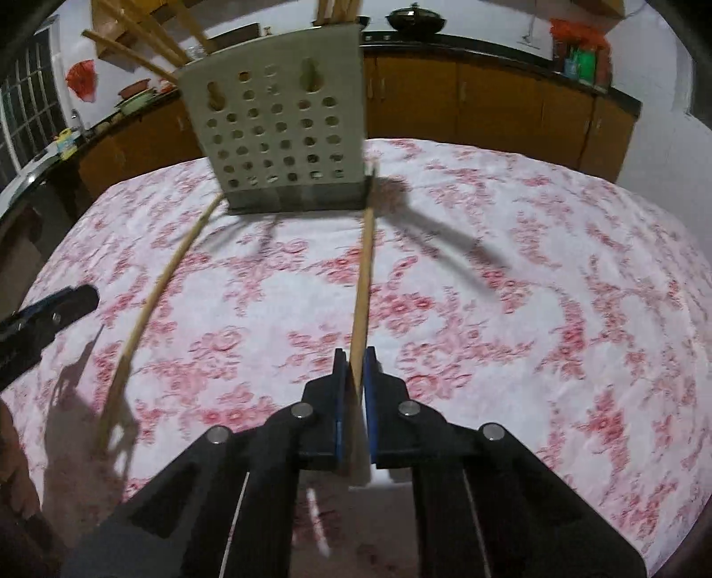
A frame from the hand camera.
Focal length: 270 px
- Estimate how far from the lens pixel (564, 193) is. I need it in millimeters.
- In this image, the depth of pixel (564, 193) is roughly 233 mm.
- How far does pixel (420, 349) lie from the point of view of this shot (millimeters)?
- The camera depth at pixel (420, 349) is 134 mm.
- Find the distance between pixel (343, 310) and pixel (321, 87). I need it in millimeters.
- Measured point to point, pixel (343, 310) and pixel (321, 87) are 141 mm apart.
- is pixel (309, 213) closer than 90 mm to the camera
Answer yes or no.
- No
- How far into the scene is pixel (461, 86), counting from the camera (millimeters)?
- From where the picture was taken, pixel (461, 86) is about 935 mm away.
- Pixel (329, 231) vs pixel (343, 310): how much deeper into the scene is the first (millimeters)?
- How much farther pixel (329, 231) is than pixel (343, 310) from the camera: 45 mm.
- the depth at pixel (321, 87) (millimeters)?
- The distance from the camera to pixel (321, 87) comes out to 137 mm.
